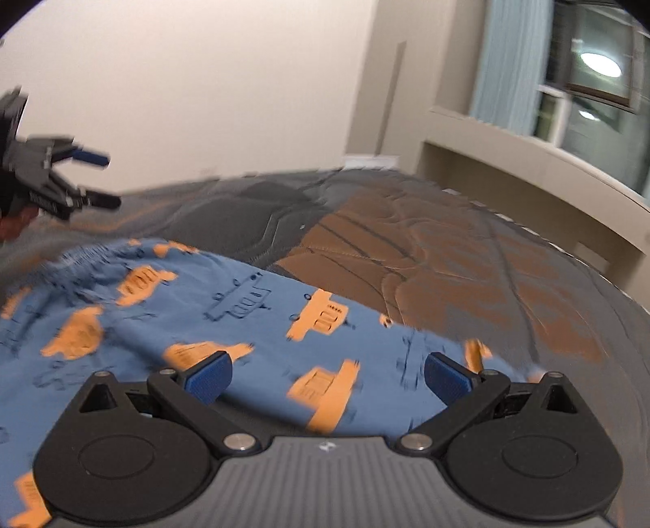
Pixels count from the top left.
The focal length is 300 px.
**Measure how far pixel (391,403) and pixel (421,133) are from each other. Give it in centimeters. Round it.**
Looks like 159 cm.

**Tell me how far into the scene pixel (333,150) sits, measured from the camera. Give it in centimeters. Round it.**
Depth: 180 cm.

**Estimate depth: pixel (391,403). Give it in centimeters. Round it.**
Estimated at 23 cm.

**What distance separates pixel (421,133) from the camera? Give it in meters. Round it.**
Around 1.45 m.

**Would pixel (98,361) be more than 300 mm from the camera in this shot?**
No.

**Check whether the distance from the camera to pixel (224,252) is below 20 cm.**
No.

